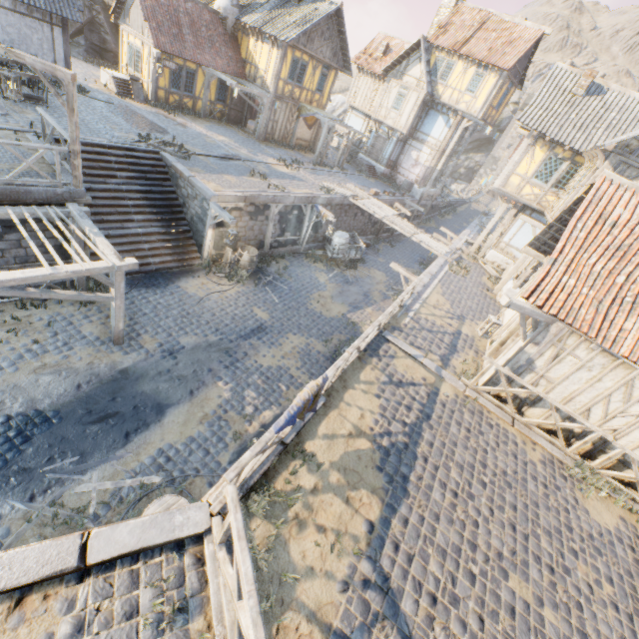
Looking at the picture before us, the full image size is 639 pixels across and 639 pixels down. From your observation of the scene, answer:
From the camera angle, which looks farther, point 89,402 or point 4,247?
point 4,247

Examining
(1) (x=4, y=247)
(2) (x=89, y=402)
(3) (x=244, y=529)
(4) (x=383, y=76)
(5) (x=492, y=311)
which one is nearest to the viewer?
(3) (x=244, y=529)

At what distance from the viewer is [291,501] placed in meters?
5.00

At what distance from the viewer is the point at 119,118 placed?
1580 cm

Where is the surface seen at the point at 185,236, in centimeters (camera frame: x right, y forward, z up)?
(-604, 1437, 375)

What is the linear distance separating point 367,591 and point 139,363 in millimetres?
8451

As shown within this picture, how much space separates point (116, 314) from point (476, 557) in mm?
10233

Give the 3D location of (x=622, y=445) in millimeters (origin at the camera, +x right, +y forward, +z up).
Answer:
(7458, 7863, -3108)

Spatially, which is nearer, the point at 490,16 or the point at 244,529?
the point at 244,529

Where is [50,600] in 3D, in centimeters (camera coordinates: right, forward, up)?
(-290, 344, -303)

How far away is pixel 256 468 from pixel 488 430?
20.5ft

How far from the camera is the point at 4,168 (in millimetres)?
9109

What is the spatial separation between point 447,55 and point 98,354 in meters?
30.1

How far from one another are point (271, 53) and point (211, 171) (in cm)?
1193

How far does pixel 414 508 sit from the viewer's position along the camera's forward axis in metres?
5.83

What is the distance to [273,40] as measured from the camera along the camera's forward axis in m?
20.4

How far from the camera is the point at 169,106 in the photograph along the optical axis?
2025cm

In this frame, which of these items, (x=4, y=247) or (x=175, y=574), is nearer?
(x=175, y=574)

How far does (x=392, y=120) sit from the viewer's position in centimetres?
2722

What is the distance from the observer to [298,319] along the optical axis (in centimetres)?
1437

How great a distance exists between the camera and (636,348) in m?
7.30

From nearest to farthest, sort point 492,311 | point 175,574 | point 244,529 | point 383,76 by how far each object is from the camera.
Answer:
point 244,529
point 175,574
point 492,311
point 383,76

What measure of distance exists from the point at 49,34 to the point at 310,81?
1494cm
